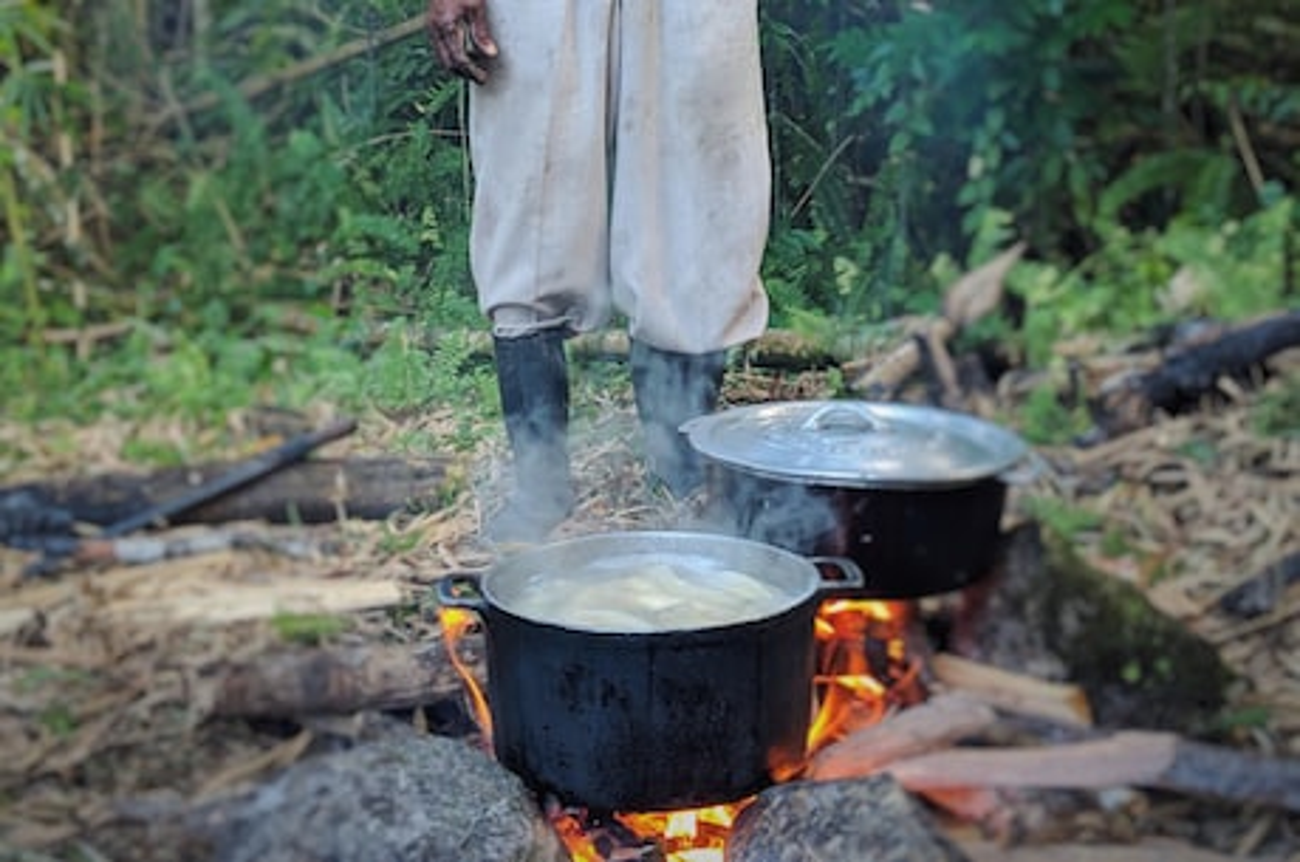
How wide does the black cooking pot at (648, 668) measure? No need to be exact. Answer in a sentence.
That'd be about 1 foot.
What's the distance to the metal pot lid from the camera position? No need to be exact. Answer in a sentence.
It's 7 feet away.
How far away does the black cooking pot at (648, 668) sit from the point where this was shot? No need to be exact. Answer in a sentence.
The depth is 7 feet.
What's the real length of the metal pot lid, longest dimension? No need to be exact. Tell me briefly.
1 foot, roughly.
